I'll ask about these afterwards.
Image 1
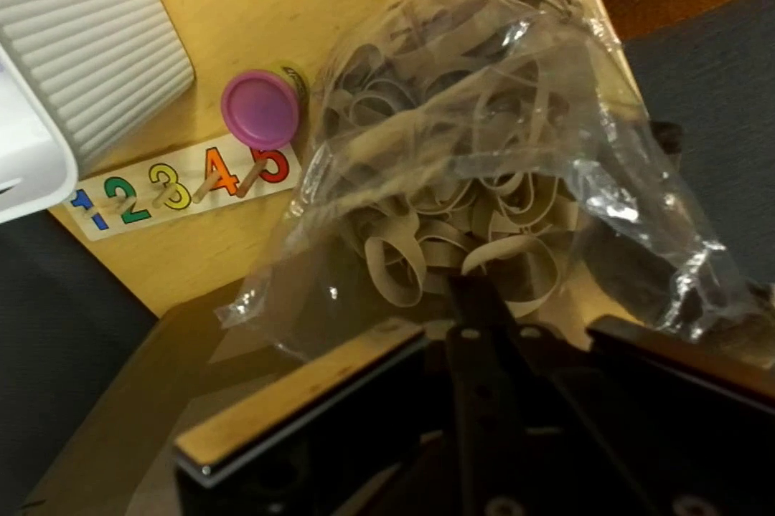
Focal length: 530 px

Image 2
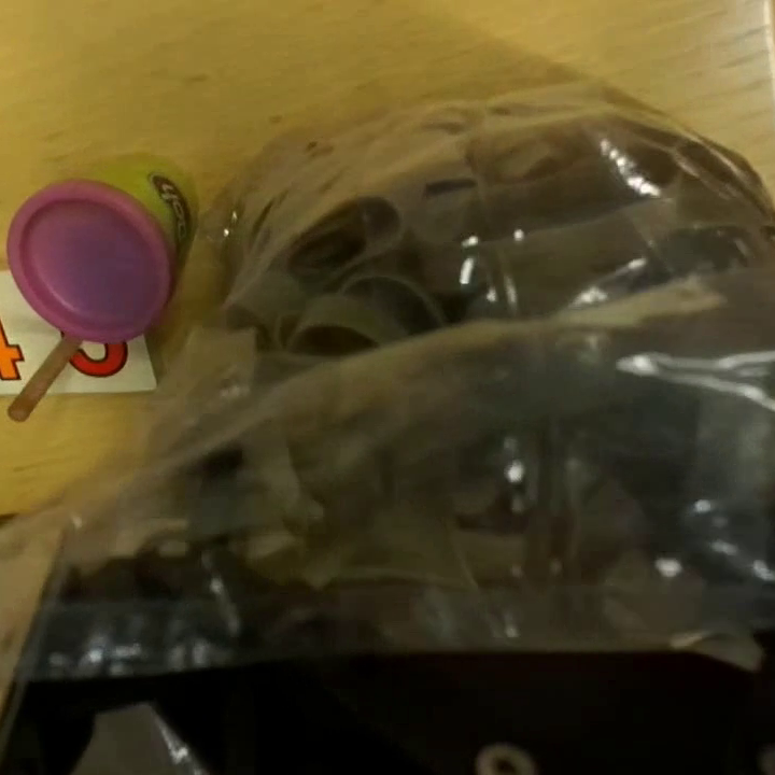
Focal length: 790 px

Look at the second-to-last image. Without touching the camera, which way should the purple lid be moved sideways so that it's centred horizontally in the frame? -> Right.
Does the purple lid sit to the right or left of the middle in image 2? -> Left.
